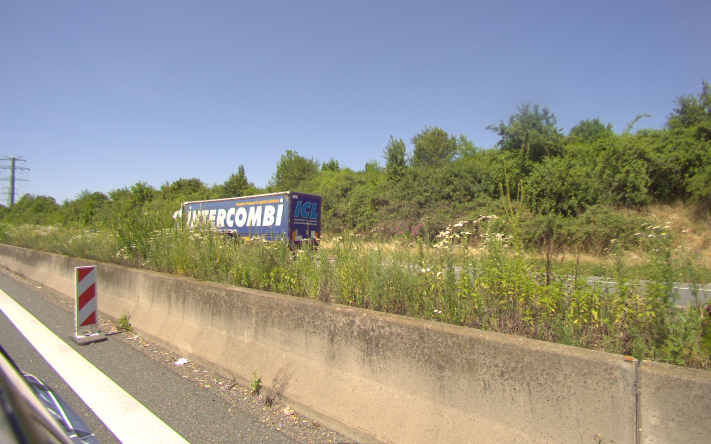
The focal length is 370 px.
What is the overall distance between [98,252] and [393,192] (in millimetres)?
26930

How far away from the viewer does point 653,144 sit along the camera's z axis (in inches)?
855

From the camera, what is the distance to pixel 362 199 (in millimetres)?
32781

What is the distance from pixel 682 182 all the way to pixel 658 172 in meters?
1.29

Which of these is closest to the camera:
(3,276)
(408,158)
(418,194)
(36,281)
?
(36,281)

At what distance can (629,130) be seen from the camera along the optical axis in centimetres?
2419

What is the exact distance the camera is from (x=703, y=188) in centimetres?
1945

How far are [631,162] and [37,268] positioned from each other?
1118 inches

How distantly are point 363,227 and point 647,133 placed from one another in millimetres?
19965

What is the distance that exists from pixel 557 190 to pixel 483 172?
5886mm

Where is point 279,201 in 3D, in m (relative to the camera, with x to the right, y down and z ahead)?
(-4.27, -1.12, 22.28)

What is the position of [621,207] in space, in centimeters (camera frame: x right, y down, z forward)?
(1629, -81, 2220)

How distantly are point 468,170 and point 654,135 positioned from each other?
37.5 ft

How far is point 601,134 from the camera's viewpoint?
29.5 metres

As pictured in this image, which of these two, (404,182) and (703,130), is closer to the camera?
(703,130)

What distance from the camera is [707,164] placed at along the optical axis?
1988 cm

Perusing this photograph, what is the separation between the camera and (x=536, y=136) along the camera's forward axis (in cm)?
2526

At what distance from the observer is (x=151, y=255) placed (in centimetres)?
637

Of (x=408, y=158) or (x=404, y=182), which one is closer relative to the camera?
(x=404, y=182)

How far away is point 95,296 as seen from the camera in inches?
263

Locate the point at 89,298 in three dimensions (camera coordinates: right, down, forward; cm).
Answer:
(-480, 140, 679)

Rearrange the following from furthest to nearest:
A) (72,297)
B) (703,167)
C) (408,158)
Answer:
(408,158)
(703,167)
(72,297)

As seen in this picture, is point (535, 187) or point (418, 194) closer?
point (535, 187)
